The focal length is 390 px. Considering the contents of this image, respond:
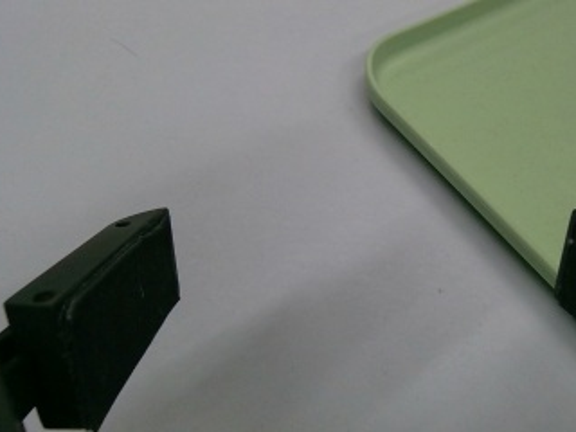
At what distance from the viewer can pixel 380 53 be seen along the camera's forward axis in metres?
0.189

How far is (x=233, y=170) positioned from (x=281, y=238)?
0.126 feet

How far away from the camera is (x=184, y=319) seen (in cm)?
13.9

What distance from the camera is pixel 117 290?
0.074 metres

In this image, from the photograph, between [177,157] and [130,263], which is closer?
[130,263]

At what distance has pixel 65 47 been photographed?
205 millimetres

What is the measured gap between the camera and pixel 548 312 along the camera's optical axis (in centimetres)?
13.9

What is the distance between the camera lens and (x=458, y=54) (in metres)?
0.201

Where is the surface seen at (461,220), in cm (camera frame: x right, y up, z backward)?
(7.3, -0.2, -15.7)

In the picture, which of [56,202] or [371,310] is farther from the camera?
[56,202]

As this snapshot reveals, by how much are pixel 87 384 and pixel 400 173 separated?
0.457 ft

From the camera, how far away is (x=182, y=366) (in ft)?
0.434

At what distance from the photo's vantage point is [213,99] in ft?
0.619

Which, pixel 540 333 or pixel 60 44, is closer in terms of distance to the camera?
pixel 540 333

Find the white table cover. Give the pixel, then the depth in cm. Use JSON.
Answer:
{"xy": [216, 135], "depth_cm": 17.8}

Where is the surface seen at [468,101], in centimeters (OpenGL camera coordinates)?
(8.9, 5.7, -18.5)

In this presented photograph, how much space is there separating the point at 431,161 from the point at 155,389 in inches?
5.35

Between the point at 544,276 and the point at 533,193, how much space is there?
0.040m
